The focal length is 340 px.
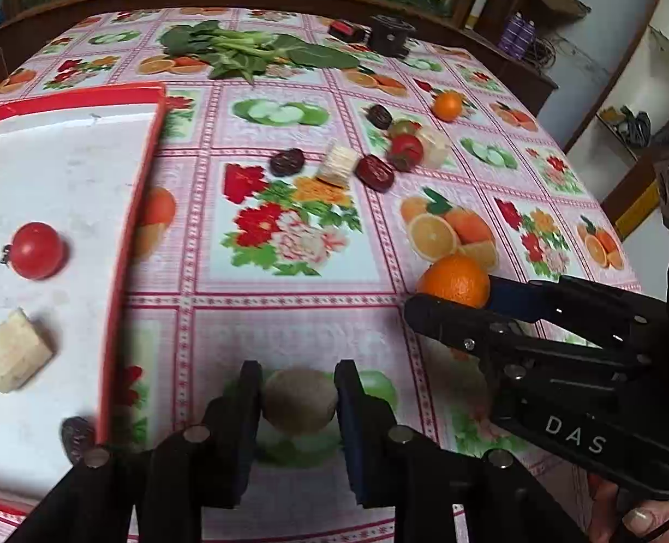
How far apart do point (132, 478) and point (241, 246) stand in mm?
142

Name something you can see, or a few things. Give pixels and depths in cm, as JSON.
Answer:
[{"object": "pale round chunk", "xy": [298, 399], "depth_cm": 9.9}, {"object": "dark date", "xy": [75, 434], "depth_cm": 9.2}, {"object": "tomato", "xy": [36, 252], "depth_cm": 12.1}, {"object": "red tray", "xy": [121, 257], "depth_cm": 13.1}]

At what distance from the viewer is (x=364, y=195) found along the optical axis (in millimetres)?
237

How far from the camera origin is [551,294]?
143 millimetres

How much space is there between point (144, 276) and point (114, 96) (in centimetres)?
17.6

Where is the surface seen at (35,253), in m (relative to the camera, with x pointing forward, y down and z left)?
(0.120, -0.011, 0.151)

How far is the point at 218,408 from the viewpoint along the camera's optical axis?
8.8 cm

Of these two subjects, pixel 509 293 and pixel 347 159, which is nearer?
pixel 509 293

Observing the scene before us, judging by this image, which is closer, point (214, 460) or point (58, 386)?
point (214, 460)

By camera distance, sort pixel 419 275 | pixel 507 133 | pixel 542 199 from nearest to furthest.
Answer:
pixel 419 275, pixel 542 199, pixel 507 133

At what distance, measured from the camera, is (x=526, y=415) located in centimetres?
7.6

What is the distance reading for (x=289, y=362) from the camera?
6.20 inches

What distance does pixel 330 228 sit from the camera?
0.695 ft

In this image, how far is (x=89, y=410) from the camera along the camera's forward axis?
0.112 metres

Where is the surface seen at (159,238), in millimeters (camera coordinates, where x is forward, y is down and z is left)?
(174, -20, 100)

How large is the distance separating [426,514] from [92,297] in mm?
173

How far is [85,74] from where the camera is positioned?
0.257 metres

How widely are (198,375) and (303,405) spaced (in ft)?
0.222
